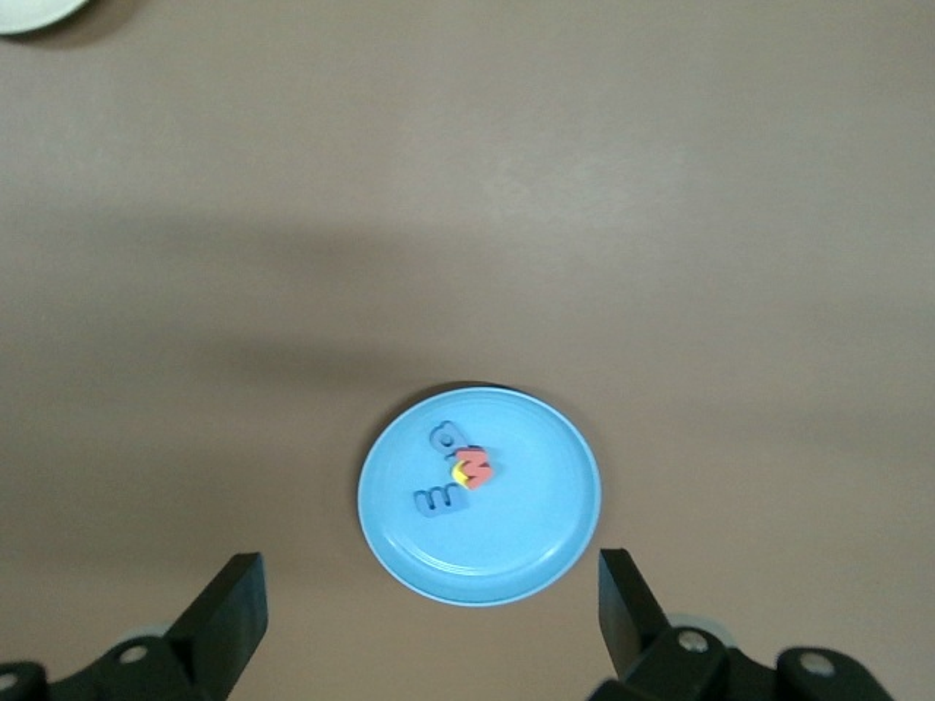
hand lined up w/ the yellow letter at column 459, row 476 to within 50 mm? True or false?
false

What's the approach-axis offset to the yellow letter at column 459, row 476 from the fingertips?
299 mm

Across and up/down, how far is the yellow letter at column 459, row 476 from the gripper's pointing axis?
4 mm to the right, 78 mm down

